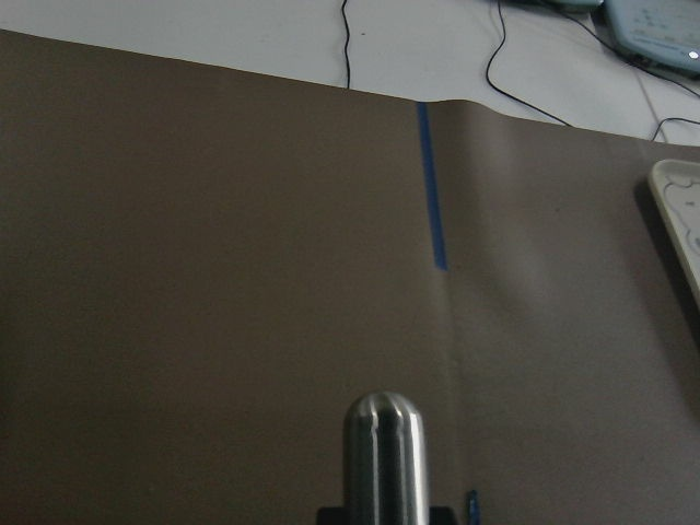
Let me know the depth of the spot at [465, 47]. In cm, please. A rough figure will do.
The spot at [465, 47] sits about 66cm away.

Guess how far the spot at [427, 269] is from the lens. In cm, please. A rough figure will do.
Its depth is about 39cm.

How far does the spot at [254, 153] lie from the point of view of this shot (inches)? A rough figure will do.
The camera is 16in from the spot at [254, 153].

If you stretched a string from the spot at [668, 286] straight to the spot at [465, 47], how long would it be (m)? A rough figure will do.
They're about 0.40m apart.

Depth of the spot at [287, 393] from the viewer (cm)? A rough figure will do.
Depth: 33cm.

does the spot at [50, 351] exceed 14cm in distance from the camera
yes

